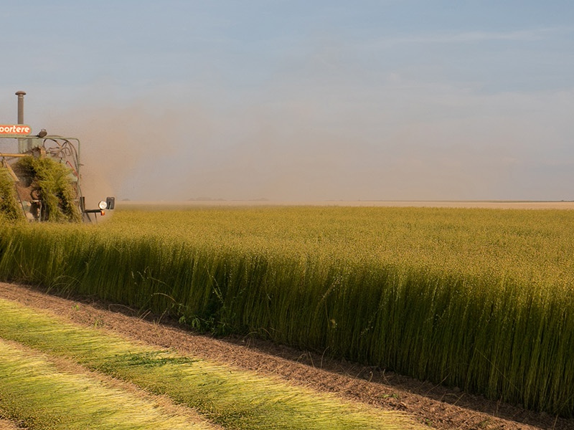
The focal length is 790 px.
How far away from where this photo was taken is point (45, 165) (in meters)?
16.6

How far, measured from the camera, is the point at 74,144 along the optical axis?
18.7 metres

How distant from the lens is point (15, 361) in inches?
293

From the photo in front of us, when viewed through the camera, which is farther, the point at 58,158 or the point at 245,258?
the point at 58,158

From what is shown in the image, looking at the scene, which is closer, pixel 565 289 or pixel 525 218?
pixel 565 289

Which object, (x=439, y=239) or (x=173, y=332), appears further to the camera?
(x=439, y=239)

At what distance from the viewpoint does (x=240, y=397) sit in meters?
6.23

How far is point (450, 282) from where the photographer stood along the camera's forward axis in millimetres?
6933

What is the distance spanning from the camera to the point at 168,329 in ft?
31.6

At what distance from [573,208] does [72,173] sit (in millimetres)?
32122

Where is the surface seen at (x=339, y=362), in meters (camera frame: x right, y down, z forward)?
(0.53, 1.49, 7.90)

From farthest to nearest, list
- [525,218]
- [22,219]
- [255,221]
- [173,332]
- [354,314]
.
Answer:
[525,218]
[255,221]
[22,219]
[173,332]
[354,314]

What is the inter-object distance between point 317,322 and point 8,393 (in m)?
3.18

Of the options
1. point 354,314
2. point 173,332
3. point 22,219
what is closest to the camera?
point 354,314

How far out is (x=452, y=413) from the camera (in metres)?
6.02

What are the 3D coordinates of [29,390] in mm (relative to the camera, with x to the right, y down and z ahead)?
(-2046, 1398, 6421)

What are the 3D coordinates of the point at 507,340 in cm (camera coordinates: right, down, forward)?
(181, 103, 635)

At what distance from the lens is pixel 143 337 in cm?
892

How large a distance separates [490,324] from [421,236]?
7.82 meters

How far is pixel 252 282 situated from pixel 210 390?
2.96 meters

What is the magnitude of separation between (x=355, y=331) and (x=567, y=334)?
2.39 metres

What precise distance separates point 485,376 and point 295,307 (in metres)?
2.61

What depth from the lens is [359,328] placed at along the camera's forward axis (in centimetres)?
779
